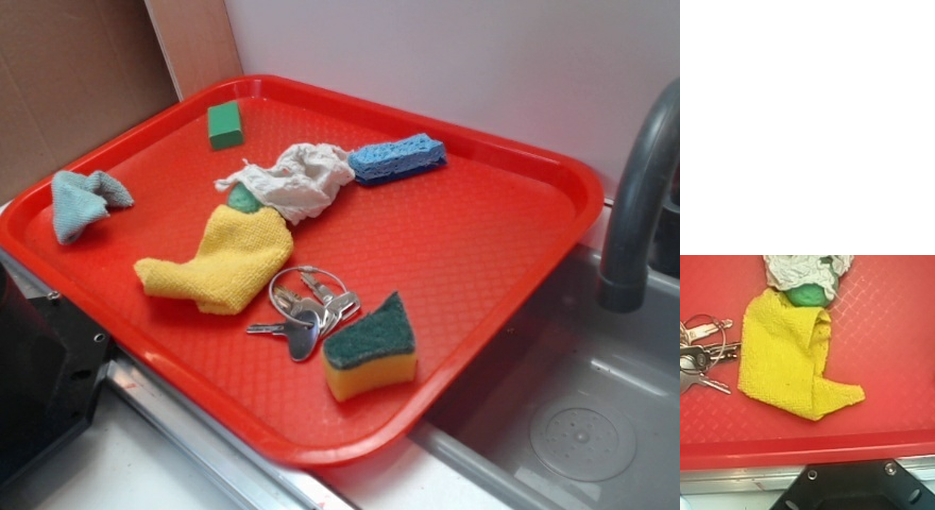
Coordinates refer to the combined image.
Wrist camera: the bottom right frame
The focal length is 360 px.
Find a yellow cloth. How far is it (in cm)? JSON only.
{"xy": [790, 357], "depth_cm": 27.5}
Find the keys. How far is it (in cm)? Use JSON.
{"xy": [695, 355], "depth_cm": 28.3}
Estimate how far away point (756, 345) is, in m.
0.277
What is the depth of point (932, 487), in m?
0.285
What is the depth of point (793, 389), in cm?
27.4
